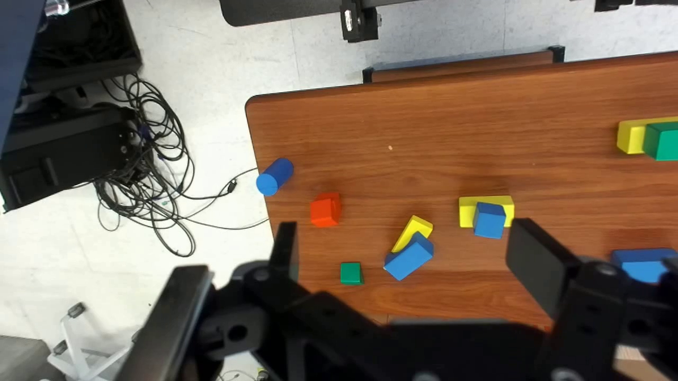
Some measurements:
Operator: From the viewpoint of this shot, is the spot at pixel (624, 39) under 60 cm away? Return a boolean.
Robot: false
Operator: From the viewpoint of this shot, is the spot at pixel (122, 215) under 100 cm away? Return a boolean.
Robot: false
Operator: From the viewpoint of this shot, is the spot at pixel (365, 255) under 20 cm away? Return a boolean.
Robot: false
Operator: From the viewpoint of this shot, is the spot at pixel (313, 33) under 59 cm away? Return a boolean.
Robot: false
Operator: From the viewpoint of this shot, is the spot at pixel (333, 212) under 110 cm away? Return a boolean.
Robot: true
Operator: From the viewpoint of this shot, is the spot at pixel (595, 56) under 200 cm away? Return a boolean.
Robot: true
